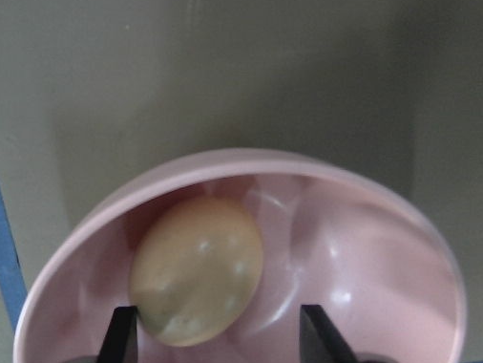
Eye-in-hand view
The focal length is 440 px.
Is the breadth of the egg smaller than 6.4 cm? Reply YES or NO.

YES

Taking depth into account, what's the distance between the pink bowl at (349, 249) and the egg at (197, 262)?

roughly 5.8 cm

